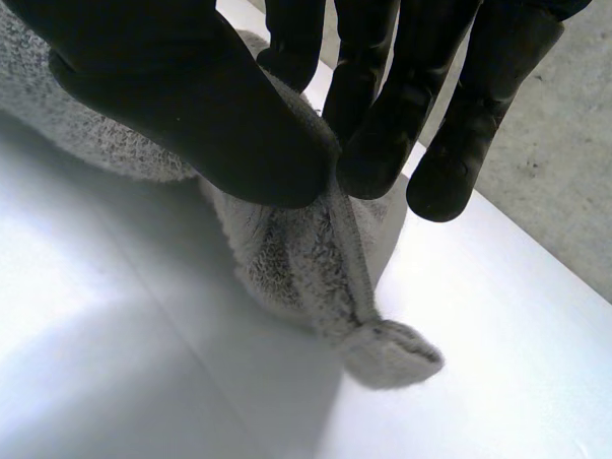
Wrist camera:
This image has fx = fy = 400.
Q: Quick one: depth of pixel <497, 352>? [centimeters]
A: 30.9 cm
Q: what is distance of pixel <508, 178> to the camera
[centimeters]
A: 57.3 cm
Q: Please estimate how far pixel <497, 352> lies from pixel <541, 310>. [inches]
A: 4.8 in
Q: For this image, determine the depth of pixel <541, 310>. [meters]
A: 0.396 m
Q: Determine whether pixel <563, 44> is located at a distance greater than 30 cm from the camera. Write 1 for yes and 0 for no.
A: 1
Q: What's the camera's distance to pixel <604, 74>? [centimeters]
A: 48.7 cm
